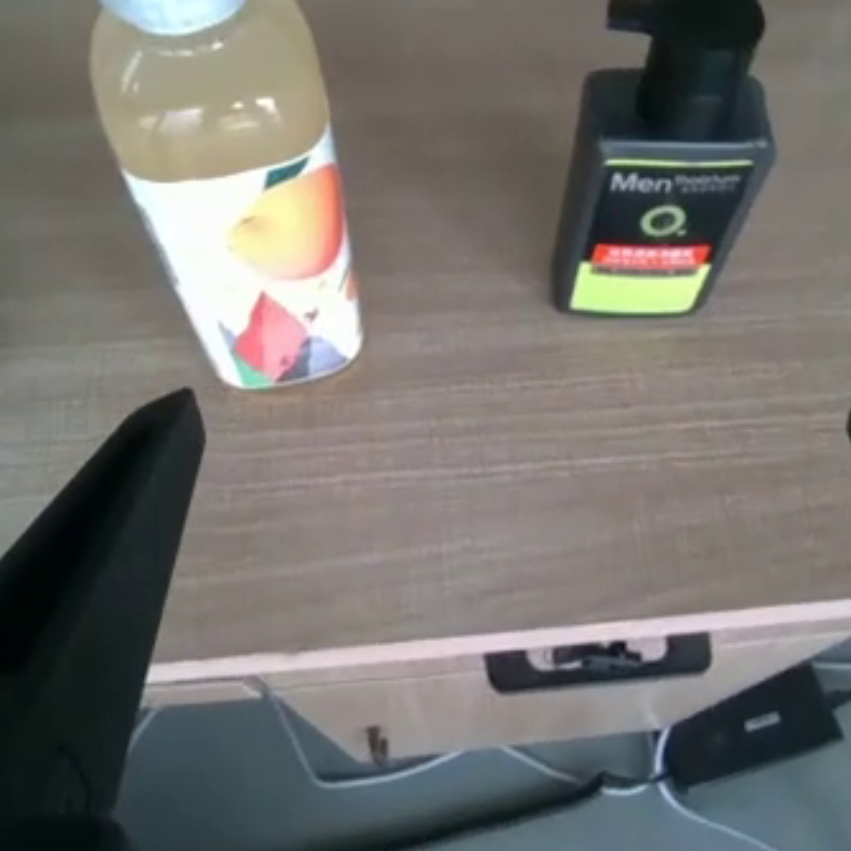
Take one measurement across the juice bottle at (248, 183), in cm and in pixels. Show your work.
Physical size: about 6.2 cm
Endpoints: (135, 203), (338, 168)
Apparent size = sqrt((338 - 135)^2 + (203 - 168)^2) = 206 px
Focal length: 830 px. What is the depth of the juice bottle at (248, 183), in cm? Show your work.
Distance = focal length * physical size / apparent size = 830 * 6.2 / 206 = 25.0 cm
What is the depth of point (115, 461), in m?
0.105
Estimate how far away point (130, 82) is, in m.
0.219
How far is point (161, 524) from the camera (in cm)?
11.0
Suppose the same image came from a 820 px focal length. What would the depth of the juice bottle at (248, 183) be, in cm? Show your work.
Distance = focal length * physical size / apparent size = 820 * 6.2 / 206 = 24.7 cm
